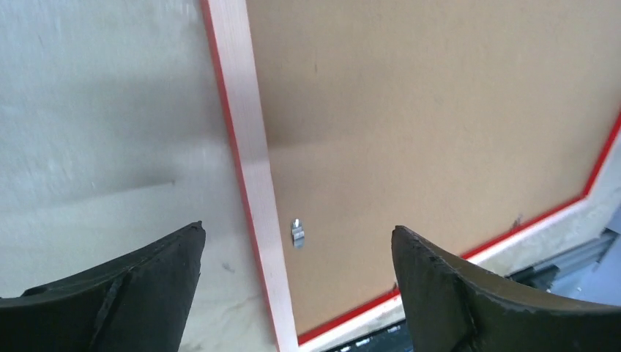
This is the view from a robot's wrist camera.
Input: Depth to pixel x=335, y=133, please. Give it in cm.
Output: Roughly 20 centimetres.
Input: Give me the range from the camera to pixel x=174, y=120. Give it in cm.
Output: Roughly 16 centimetres.
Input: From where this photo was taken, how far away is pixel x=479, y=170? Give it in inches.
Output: Roughly 11 inches.
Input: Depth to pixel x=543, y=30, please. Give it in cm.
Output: Roughly 25 centimetres.
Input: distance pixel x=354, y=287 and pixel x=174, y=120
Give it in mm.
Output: Roughly 205 millimetres.
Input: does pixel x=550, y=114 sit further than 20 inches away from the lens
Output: No.
